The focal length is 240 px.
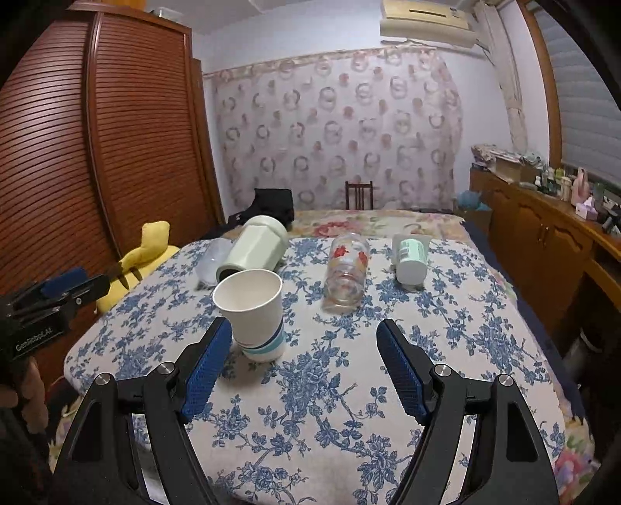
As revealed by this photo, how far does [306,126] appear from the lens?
6.236 ft

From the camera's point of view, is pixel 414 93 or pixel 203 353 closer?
pixel 203 353

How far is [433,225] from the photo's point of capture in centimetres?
116.0

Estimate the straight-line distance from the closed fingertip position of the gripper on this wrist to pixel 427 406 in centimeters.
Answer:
8.2

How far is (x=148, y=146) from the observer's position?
0.85 meters

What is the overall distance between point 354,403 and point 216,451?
0.13m

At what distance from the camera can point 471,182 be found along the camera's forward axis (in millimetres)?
1739

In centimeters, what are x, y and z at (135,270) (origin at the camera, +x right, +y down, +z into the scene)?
(-56.6, 4.2, 65.8)

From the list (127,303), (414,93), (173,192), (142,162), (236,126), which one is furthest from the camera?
(236,126)

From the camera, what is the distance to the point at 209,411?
18.5 cm

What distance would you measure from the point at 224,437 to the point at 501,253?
189.1 cm

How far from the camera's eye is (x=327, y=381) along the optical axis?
0.21 metres

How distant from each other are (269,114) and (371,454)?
2.33 m

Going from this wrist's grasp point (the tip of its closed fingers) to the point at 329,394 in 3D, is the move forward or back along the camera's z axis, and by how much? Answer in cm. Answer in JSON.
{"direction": "forward", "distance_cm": 6.9}

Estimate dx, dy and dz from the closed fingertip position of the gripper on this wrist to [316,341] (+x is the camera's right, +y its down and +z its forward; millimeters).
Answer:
(14, 60, 134)

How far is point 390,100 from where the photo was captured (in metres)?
1.62

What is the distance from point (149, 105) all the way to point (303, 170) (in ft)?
4.92

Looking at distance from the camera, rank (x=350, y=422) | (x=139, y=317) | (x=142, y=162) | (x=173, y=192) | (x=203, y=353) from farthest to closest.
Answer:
1. (x=173, y=192)
2. (x=142, y=162)
3. (x=139, y=317)
4. (x=350, y=422)
5. (x=203, y=353)

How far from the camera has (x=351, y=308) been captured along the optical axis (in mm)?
308

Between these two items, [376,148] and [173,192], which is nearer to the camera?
[173,192]

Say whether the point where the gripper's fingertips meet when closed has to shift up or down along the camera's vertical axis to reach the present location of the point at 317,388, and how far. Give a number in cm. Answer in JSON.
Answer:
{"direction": "down", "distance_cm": 8.9}

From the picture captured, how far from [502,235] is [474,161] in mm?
854

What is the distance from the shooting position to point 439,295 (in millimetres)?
301

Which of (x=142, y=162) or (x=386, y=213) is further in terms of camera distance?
(x=386, y=213)

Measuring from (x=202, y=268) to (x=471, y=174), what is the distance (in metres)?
2.32

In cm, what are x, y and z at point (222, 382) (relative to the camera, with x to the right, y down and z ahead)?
(-8.6, 13.1, 21.8)

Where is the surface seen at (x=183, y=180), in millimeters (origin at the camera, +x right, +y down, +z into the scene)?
(-659, -420, 1134)
